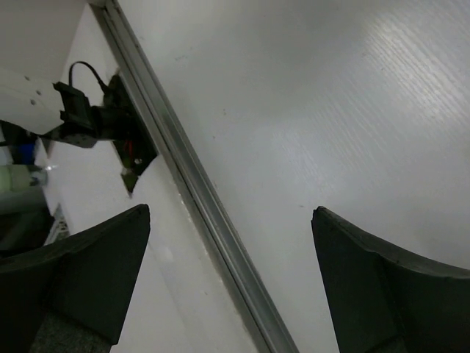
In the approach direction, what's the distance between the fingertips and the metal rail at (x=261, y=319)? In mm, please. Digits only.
21

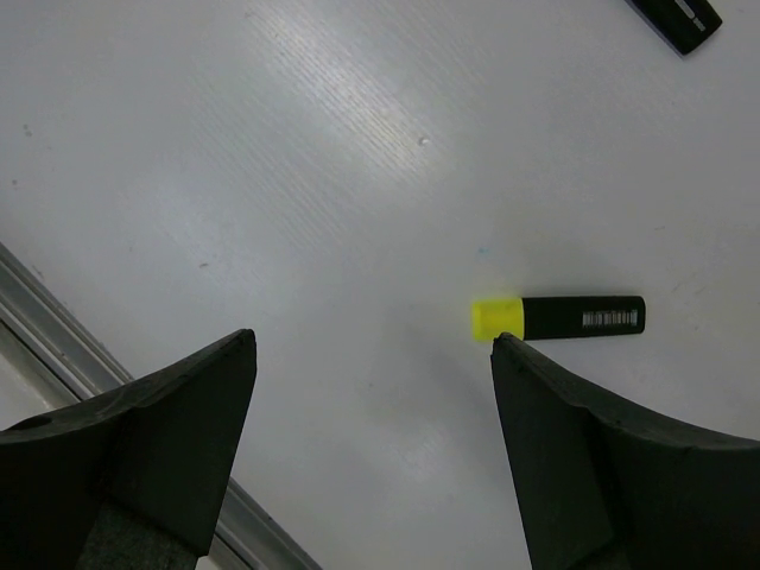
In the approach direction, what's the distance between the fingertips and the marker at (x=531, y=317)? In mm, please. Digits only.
87

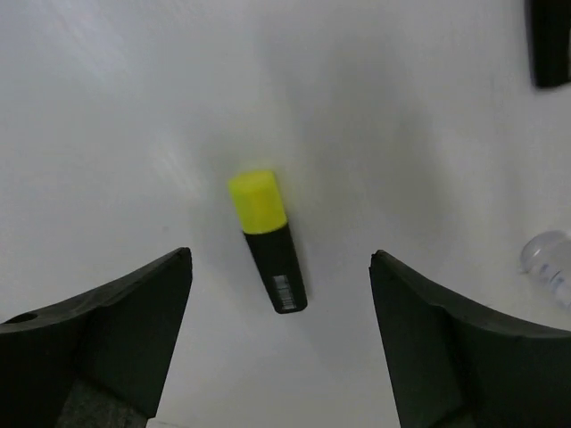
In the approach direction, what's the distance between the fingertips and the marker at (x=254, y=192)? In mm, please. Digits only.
49

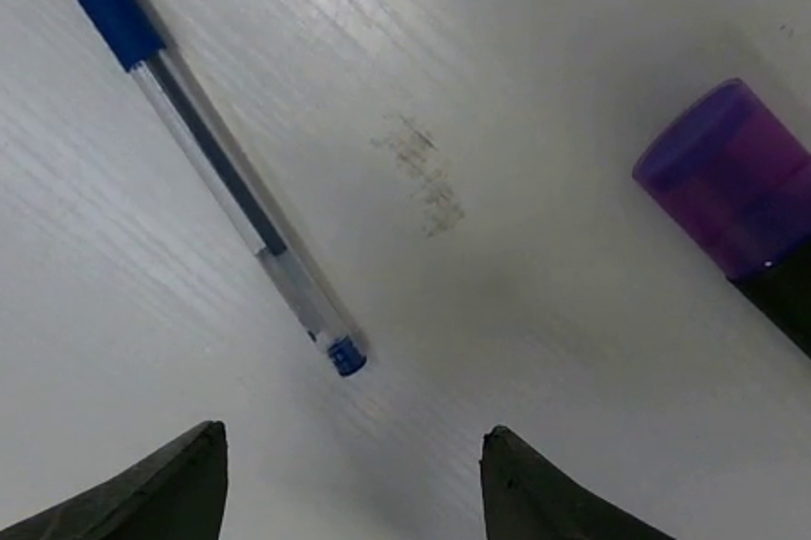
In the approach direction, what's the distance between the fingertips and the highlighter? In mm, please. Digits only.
27

